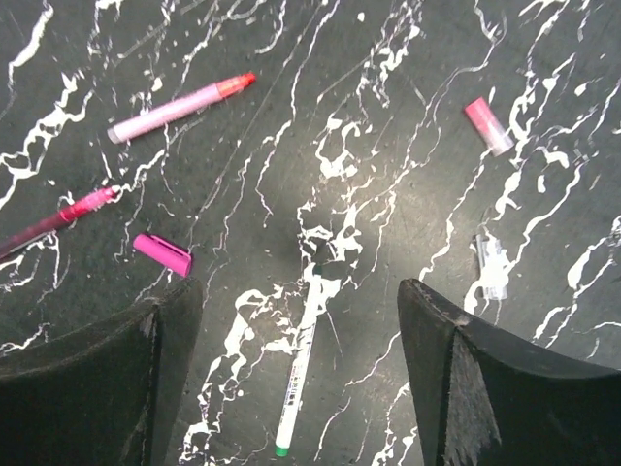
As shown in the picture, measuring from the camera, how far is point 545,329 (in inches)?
11.20

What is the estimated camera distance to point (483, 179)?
11.15 inches

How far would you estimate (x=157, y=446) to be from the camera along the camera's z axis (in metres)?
0.11

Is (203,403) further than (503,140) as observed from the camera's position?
Yes

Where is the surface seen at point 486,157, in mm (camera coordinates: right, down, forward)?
(120, -51, 283)

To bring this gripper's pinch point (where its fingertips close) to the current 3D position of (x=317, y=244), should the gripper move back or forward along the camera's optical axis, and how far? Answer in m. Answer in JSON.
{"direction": "forward", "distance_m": 0.141}

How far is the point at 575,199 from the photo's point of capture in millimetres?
280

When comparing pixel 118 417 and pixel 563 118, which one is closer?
pixel 118 417

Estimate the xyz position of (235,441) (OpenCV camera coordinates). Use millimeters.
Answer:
(-54, 149, 299)

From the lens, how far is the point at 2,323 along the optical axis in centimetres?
30.5

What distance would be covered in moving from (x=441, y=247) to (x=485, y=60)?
12.9 centimetres

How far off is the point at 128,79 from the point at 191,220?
0.351 feet

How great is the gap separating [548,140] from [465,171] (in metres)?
0.06

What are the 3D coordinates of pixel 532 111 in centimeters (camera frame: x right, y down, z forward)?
(15.0, -8.2, 28.0)

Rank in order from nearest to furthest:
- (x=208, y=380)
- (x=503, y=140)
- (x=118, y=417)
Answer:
(x=118, y=417) < (x=503, y=140) < (x=208, y=380)

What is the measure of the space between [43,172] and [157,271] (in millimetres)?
107

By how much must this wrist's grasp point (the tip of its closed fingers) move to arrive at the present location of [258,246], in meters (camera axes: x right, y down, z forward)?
(-0.031, -0.010, 0.144)

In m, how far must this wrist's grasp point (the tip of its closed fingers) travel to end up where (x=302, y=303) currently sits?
0.15

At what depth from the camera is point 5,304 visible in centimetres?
30.4

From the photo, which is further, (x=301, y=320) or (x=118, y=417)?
(x=301, y=320)

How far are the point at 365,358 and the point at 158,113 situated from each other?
0.718ft

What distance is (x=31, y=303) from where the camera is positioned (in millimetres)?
303

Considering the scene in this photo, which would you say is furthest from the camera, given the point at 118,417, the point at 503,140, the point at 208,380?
the point at 208,380

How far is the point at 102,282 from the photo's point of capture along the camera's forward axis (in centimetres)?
30.0

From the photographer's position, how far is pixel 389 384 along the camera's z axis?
29.2cm

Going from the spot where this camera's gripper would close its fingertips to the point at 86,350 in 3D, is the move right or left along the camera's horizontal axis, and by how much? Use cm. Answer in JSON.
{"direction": "left", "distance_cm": 3.9}
